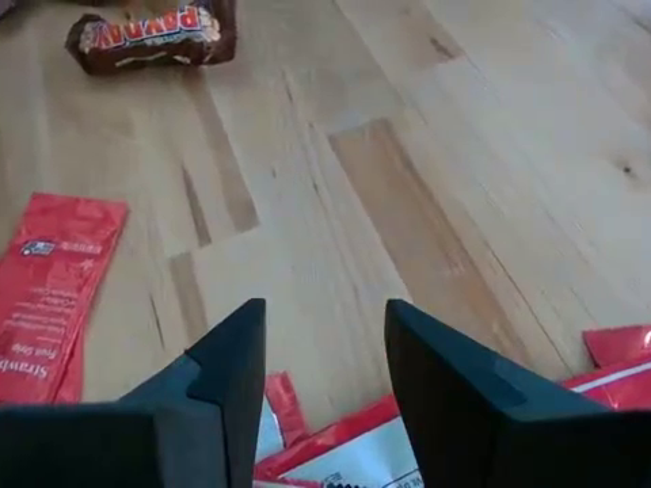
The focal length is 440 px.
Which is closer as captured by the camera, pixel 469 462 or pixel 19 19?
pixel 469 462

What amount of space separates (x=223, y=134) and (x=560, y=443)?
0.199 metres

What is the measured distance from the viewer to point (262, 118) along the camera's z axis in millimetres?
220

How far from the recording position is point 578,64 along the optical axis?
0.752 ft

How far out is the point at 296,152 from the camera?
20.9 cm

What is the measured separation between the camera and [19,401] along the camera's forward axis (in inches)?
5.97

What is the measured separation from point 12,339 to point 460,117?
0.218 m

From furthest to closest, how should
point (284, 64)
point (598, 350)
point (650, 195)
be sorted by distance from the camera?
point (284, 64), point (650, 195), point (598, 350)

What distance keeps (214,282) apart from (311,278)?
0.040 meters

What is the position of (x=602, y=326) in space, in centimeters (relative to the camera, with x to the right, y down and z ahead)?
(10.1, 3.0, 16.7)

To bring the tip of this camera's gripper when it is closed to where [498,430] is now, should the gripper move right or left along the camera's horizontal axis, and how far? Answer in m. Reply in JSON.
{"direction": "right", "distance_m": 0.021}

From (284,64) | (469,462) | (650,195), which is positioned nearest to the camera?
(469,462)

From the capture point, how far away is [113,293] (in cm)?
17.8

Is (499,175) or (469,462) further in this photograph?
(499,175)

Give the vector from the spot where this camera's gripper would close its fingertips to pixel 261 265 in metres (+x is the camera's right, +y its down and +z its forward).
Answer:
(-0.030, -0.010, 0.072)

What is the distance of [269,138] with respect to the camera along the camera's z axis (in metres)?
0.214

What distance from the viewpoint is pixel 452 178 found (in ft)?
0.654

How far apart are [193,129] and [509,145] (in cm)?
15.2

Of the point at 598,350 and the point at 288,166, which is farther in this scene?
the point at 288,166

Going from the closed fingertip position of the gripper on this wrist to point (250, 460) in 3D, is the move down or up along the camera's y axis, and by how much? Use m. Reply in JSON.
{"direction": "down", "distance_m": 0.023}

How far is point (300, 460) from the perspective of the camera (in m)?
0.144

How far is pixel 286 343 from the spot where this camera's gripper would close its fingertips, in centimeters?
6.2

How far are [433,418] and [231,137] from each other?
6.78 inches

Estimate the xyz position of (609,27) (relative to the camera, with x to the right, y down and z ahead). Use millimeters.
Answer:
(149, -114, 241)

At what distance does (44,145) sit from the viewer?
21.7 centimetres

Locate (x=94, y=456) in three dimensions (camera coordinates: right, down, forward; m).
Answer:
(-0.019, 0.017, 0.034)

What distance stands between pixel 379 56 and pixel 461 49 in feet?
0.143
